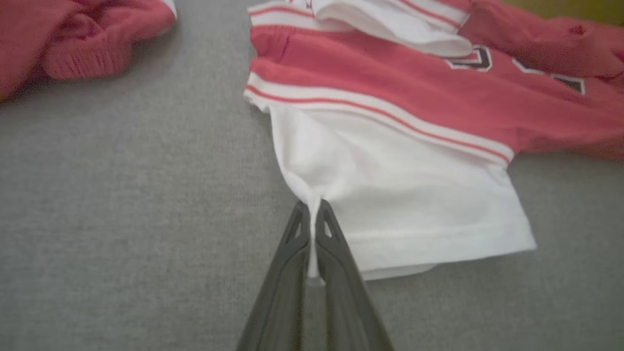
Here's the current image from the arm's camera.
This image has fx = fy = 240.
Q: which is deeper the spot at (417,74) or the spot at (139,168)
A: The spot at (417,74).
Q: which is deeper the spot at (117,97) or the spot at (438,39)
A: The spot at (438,39).
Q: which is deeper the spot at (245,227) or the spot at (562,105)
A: The spot at (562,105).
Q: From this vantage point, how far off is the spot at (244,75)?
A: 15.3 cm.
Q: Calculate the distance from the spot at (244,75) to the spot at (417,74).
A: 11.8 cm.
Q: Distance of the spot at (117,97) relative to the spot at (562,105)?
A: 28.4 cm.
